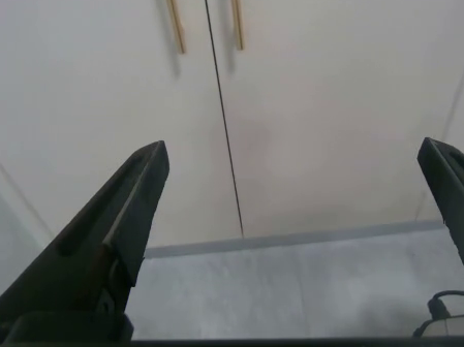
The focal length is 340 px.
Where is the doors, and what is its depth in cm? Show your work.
Pixel: (343, 99)
Edge pixels: (228, 106), (450, 106)
Apparent size = 450 - 228 = 222 px
True size: about 40.2 cm
Distance = focal length * true size / apparent size = 340 * 40.2 / 222 = 61.6 cm
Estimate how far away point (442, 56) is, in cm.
54.4
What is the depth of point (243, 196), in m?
0.71
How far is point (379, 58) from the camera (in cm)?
53.4
